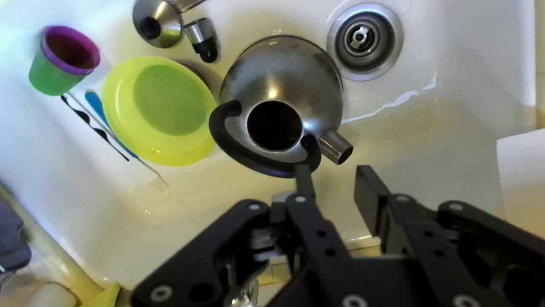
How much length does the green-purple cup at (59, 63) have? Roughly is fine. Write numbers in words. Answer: Eleven centimetres
